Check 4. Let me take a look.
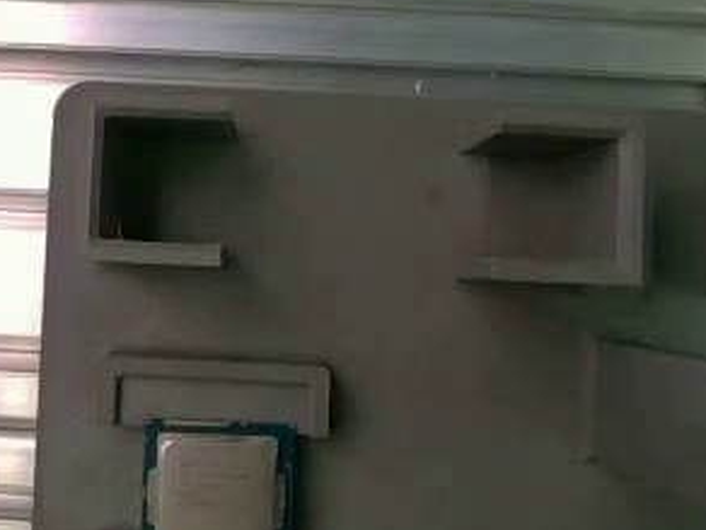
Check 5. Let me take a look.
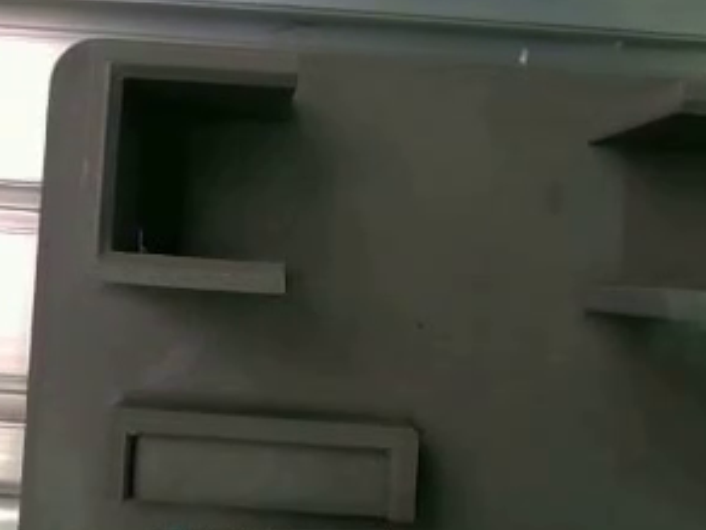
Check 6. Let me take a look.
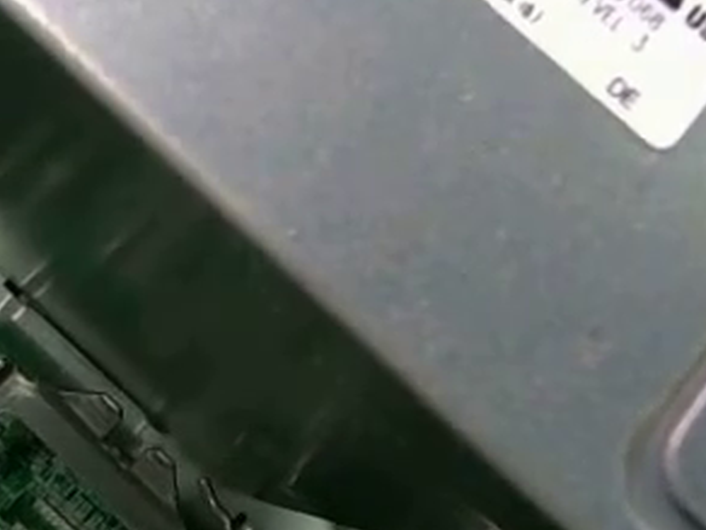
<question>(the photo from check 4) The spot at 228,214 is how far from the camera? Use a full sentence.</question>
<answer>The spot at 228,214 appears at a camera distance of 9.8 inches.</answer>
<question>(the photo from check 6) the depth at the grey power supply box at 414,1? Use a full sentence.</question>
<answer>From the lens, the grey power supply box at 414,1 is about 2.1 inches away.</answer>
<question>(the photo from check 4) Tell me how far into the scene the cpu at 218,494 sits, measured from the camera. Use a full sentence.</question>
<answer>The range from the camera to the cpu at 218,494 is 9.3 inches.</answer>
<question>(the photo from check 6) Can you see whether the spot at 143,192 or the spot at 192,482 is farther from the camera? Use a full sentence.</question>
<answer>Of the spot at 143,192 and the spot at 192,482, the one with the larger depth is the spot at 192,482.</answer>
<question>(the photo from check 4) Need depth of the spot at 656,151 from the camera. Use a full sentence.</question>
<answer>The spot at 656,151 lies at roughly 10.4 inches from the camera.</answer>
